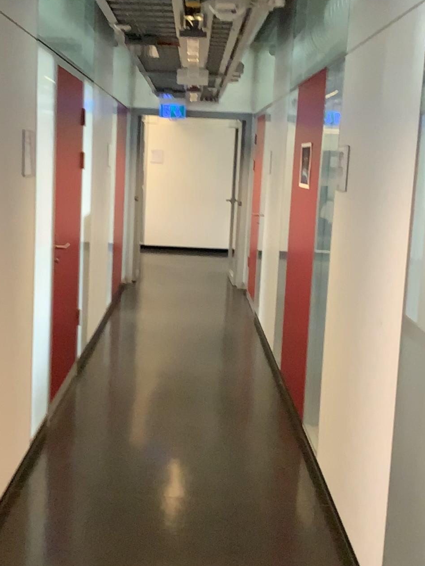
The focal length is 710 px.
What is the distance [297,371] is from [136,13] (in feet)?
7.47

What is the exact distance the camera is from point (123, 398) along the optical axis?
15.5 feet

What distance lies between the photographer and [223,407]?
4.65 m

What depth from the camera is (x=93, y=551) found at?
2.95 meters

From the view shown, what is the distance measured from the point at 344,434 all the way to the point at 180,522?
824 millimetres

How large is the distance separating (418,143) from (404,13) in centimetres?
52

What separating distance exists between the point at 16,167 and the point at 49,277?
111 cm

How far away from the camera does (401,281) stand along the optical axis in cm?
240

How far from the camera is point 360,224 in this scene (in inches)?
120

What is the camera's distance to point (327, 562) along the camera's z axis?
118 inches

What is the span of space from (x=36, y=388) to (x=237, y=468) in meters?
1.20

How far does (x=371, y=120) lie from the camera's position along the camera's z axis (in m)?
2.95

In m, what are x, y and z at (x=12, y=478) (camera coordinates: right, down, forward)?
(-0.94, 0.92, 3.39)

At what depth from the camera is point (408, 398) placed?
2.42 metres

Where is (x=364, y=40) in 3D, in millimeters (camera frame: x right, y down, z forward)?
(662, -1058, 3069)

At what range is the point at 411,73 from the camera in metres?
2.31

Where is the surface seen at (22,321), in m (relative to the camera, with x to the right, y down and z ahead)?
(-0.91, 0.18, 3.41)

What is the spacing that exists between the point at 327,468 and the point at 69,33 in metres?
2.58
